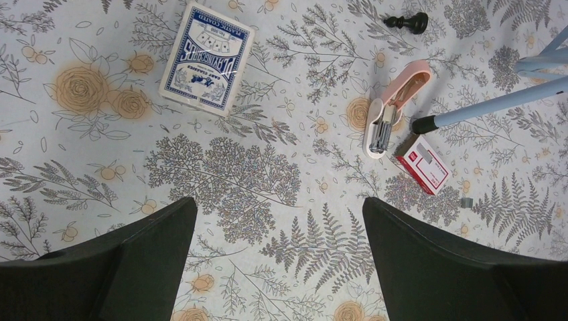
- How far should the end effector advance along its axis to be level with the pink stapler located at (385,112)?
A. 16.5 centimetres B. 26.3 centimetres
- A. 16.5 centimetres
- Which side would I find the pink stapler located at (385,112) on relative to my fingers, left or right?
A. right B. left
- A. right
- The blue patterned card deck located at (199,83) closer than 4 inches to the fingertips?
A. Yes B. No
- B. No
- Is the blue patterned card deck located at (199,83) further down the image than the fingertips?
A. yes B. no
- B. no
